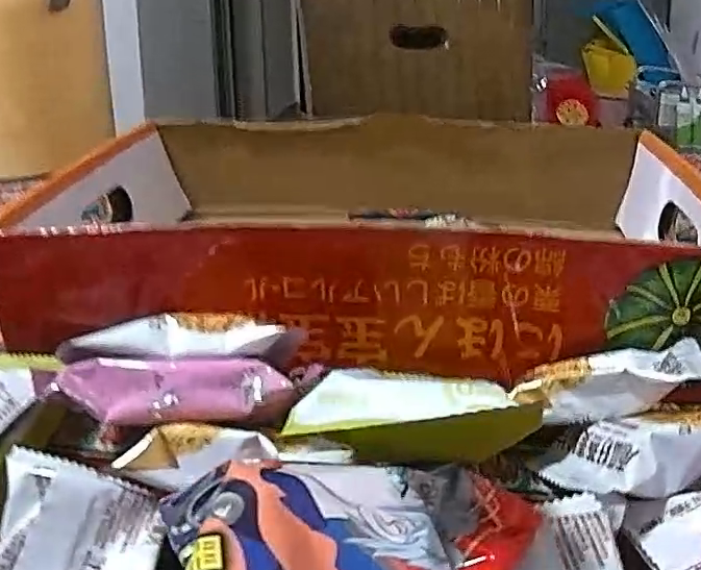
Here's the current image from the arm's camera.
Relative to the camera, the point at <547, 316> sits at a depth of 28.9 centimetres.
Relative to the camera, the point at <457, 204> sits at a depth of 50.7 centimetres.
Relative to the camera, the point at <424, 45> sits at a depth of 126.7 centimetres.
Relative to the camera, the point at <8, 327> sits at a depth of 31.8 centimetres.
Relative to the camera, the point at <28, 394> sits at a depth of 25.0 centimetres.
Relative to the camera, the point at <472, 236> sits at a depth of 27.8 centimetres.
